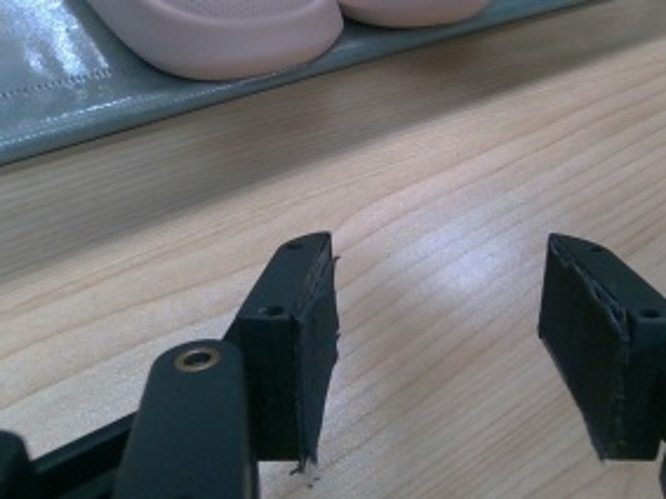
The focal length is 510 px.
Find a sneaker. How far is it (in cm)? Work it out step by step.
Location: (208, 41)
Edges: (121, 40), (335, 40)
Apparent size = 335 - 121 = 214 px
True size ≈ 7.9 cm
Depth = focal length * true size / apparent size = 510 * 7.9 / 214 = 18.8 cm
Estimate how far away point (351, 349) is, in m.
0.16
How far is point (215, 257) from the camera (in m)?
0.17
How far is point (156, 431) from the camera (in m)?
0.06
